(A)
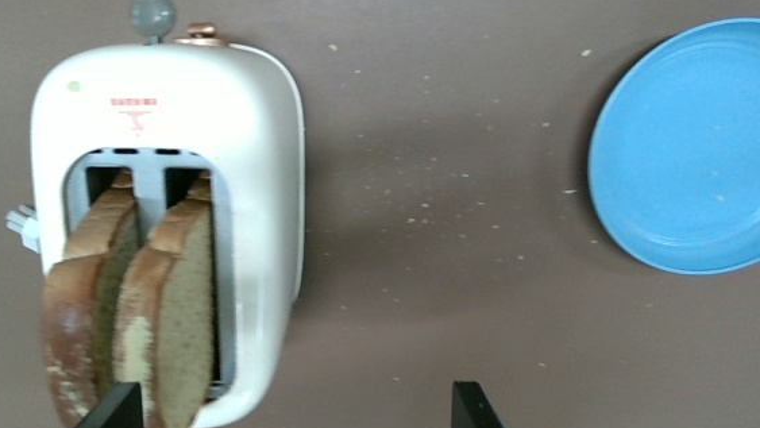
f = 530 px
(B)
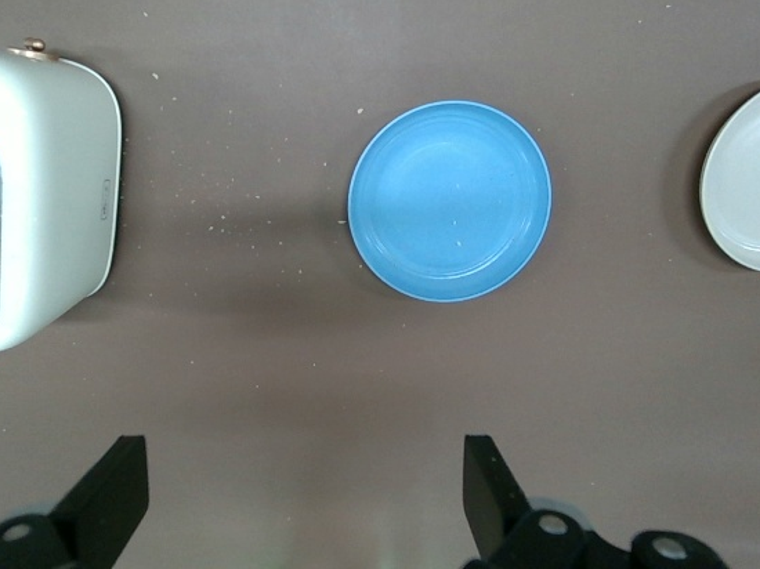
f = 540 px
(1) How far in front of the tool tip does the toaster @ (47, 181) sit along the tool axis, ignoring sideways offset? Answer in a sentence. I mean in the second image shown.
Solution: Moving straight along its axis, the tool tip reaches the level of the toaster @ (47, 181) after 22.9cm.
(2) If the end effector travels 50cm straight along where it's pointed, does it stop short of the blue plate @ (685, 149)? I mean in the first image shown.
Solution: no
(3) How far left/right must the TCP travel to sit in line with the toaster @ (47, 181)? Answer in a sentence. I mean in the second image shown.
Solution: The side offset from the fingertips to the toaster @ (47, 181) works out to 20.3cm to the left.
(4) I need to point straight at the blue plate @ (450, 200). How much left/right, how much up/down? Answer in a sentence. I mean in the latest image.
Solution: Depth aside, aligning with the blue plate @ (450, 200) needs a move of 12.0cm to the right and 7.2cm up.
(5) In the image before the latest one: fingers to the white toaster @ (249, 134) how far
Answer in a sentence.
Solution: Distance from the claw tips to the white toaster @ (249, 134) is estimated at 14.4cm.
